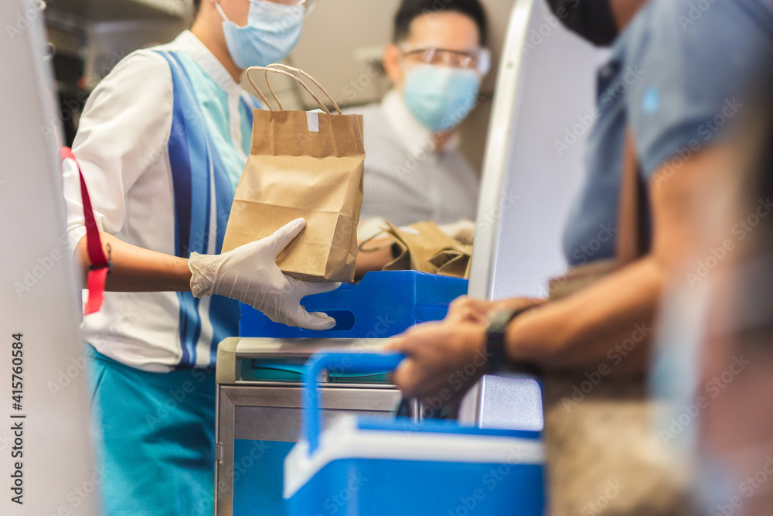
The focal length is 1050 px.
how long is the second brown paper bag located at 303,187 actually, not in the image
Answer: 0.28 metres.
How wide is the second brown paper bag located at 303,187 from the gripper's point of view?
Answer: 0.16 metres.
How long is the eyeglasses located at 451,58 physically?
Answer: 0.14 metres.
